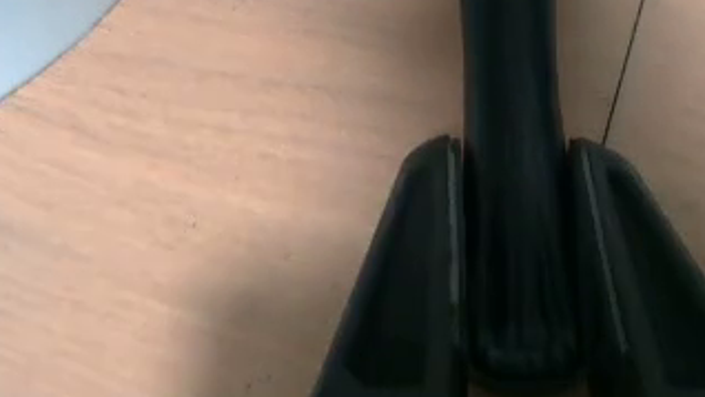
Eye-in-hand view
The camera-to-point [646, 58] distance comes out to 0.14 m.
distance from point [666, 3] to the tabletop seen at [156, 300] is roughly 0.12 m
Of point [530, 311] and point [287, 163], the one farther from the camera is point [287, 163].
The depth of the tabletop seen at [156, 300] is 0.14 m.
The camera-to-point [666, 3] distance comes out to 0.14 m.
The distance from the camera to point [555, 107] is 0.13 m.
